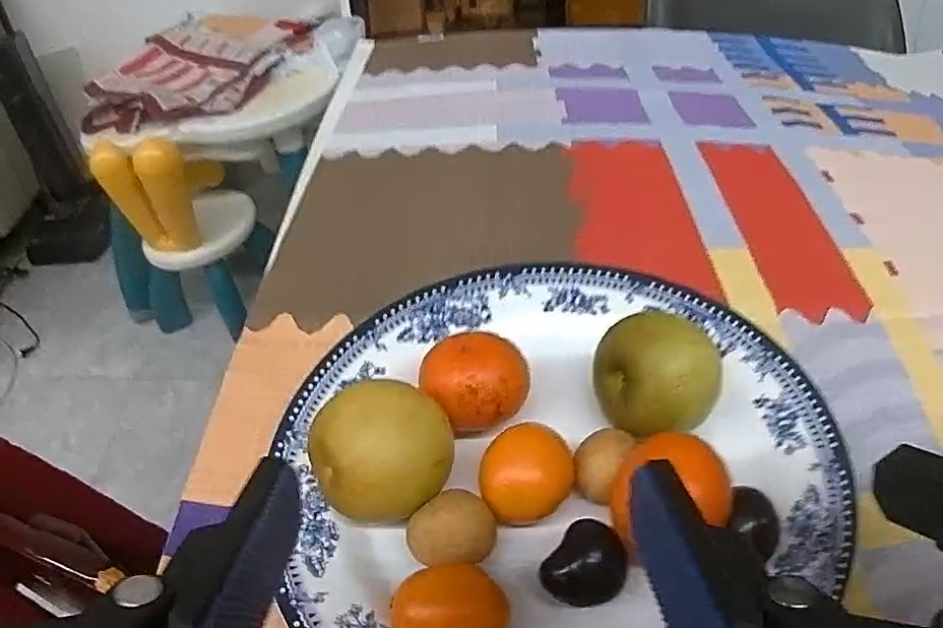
Operator: For the yellow pear seen at (381, 453) to reach the patchwork cloth seen at (930, 230), which depth direction relative to the camera is needed: farther or closer?
Robot: farther
Operator: Moving the yellow pear seen at (381, 453) horizontally to reach the patchwork cloth seen at (930, 230): right or left?
Robot: right
Operator: In camera-relative terms, what left/right, up/down and forward/back movement carries the blue-and-white plate seen at (798, 423) to the position of the patchwork cloth seen at (930, 230)? In cm, please.
Robot: 17.2 centimetres right; 9.6 centimetres up; 10.5 centimetres forward
Operator: one word, left or right: which side of the yellow pear seen at (381, 453) is the green pear seen at (657, 374) on in the picture?
Robot: right
